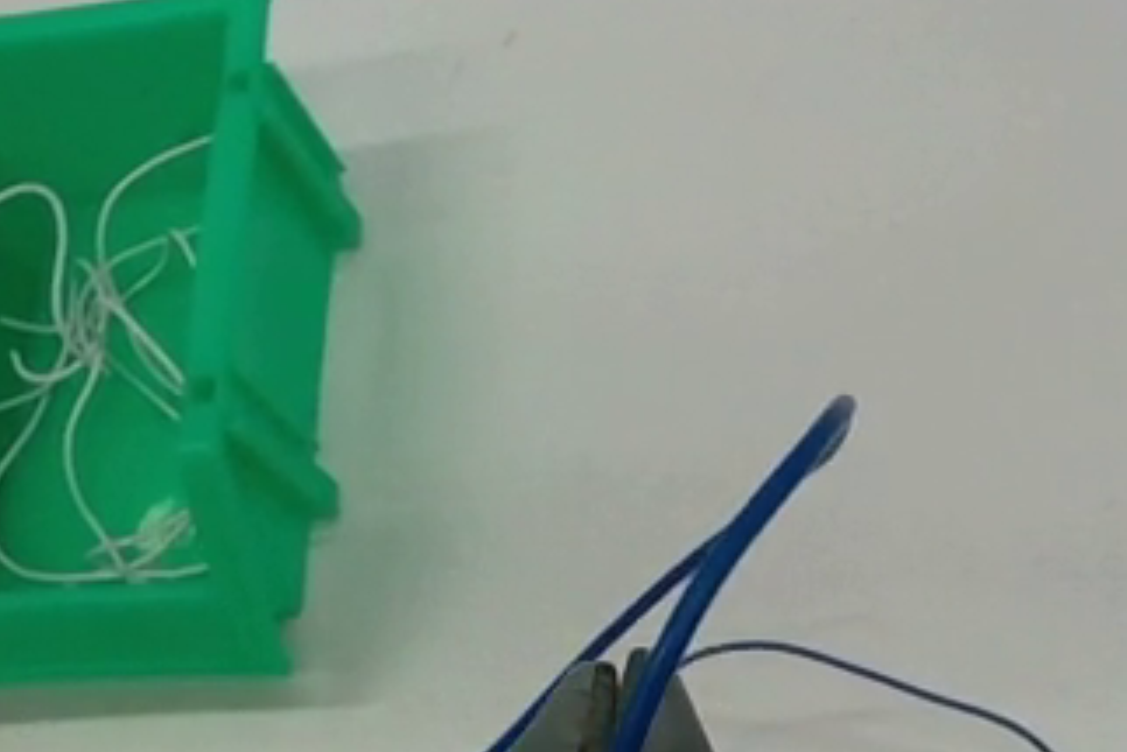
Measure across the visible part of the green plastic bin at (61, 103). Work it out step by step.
Physical span ≈ 18.2 cm
Edges: (32, 682), (90, 9)
Span in pixels = √((90 - 32)² + (682 - 9)²) = 675 px
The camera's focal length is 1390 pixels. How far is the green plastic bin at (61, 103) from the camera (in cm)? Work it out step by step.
Distance = focal length · physical span / span in pixels = 1390 · 18.2 / 675 = 37.5 cm
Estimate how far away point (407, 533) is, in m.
0.388
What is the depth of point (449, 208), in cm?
42.5
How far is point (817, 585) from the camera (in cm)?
36.1
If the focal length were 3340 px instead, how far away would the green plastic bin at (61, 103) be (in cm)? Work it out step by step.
Distance = focal length · physical span / span in pixels = 3340 · 18.2 / 675 = 90.1 cm
